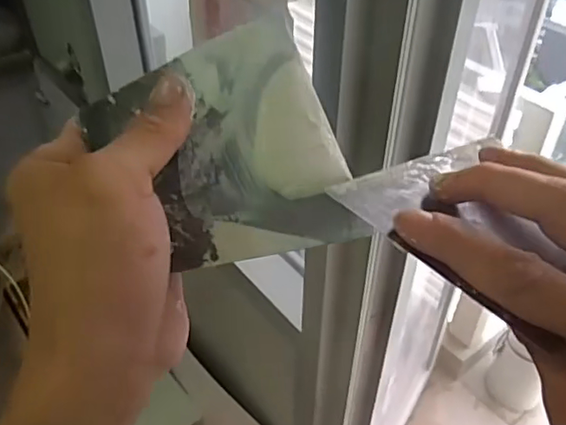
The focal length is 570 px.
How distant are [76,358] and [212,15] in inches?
35.40

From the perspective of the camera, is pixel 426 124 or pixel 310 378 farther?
pixel 310 378

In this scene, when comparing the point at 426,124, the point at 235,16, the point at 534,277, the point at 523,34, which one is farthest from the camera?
the point at 523,34

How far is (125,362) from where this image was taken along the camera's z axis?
0.20 m

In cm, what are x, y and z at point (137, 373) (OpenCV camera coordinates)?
(-5.3, 5.9, 20.9)

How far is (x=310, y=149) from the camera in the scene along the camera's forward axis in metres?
0.24

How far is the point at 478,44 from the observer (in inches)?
69.57

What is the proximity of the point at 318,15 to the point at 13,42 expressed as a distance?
1319mm

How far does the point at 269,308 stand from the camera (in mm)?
1058

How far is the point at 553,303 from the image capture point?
0.18m

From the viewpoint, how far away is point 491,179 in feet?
0.70

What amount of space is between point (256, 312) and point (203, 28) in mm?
540

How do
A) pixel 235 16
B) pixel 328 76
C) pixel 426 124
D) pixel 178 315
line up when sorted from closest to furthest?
pixel 178 315, pixel 328 76, pixel 426 124, pixel 235 16

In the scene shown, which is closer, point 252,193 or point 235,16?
point 252,193

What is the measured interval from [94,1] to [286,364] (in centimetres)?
83.1

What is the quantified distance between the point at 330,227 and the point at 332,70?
42.8cm

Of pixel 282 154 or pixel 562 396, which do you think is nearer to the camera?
pixel 562 396

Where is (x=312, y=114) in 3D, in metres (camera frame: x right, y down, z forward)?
(0.013, -0.042, 0.246)

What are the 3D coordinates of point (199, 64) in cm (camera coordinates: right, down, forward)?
(-3.6, -6.4, 25.1)

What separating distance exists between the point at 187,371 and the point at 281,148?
1565 millimetres

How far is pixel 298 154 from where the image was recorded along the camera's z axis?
244mm

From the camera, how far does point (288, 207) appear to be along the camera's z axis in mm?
245

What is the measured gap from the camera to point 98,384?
0.654 feet
